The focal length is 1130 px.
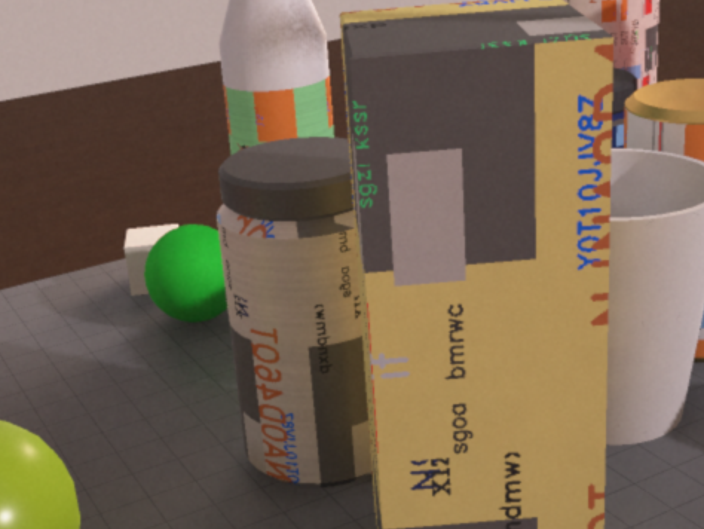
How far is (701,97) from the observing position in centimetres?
51.2

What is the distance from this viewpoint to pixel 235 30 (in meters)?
0.61

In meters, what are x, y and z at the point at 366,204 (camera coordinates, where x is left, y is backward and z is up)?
(-0.004, -0.323, 0.017)

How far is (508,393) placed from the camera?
0.35 meters

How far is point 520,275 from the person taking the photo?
334mm

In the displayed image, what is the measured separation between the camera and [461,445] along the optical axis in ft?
1.17

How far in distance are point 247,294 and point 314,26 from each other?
0.764 ft

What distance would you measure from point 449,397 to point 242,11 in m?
0.32

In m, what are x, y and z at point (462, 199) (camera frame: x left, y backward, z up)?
(-0.032, -0.324, 0.018)

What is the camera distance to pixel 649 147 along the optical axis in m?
0.51

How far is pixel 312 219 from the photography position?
0.41 meters

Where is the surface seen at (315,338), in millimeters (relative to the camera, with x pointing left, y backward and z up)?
(14, -429, -28)

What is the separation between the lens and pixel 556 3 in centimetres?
35.7

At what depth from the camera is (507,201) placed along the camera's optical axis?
325 mm

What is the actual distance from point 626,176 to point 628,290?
0.08 m
